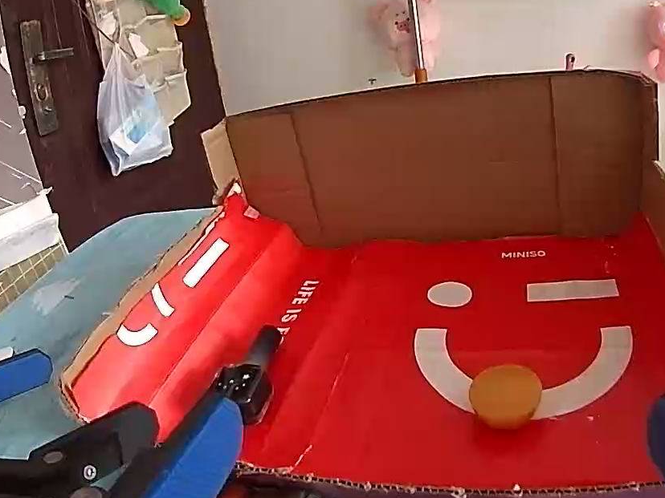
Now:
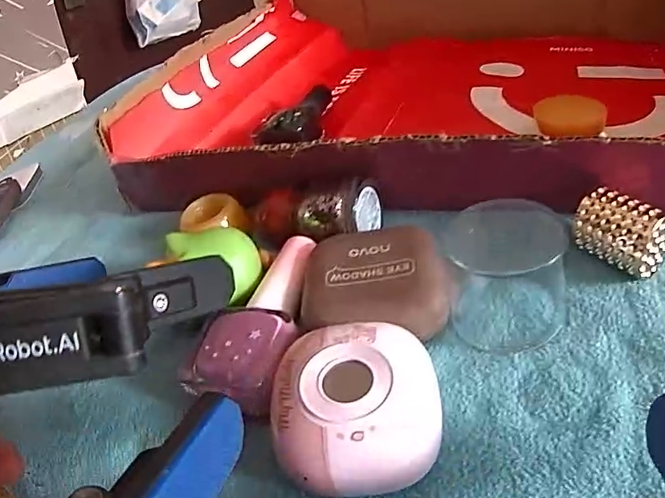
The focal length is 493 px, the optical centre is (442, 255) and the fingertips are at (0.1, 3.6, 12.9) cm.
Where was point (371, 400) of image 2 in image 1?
out of view
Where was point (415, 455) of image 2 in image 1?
out of view
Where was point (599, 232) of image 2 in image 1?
out of view
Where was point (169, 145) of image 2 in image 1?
[130, 392]
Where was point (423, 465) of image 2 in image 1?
out of view
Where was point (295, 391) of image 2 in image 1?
out of view
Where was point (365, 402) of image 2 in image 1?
out of view
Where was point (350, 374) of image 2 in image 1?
out of view
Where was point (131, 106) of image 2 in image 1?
[90, 357]
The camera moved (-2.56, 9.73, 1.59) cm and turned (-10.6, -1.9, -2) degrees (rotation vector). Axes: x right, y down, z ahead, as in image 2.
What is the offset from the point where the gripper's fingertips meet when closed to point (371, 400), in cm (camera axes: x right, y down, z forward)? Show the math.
Same point in image 1: out of view, so can't triangulate
Estimated depth ≈ 11.7 cm
Right of the camera ≈ -1.8 cm
Down from the camera ≈ 3.6 cm
From the fingertips = (right, down, depth) - fingertips = (-1.8, 3.6, 11.7) - (0.1, 3.6, 12.9) = (-1.9, 0.0, -1.2) cm
Would the fingertips close on that exact spot? yes
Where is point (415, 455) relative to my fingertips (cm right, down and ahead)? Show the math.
Same point in image 1: out of view, so can't triangulate
Estimated depth ≈ 11.1 cm
Right of the camera ≈ -0.7 cm
Down from the camera ≈ 4.8 cm
From the fingertips = (right, down, depth) - fingertips = (-0.7, 4.8, 11.1) - (0.1, 3.6, 12.9) = (-0.8, 1.2, -1.8) cm
Would the fingertips close on that exact spot? yes
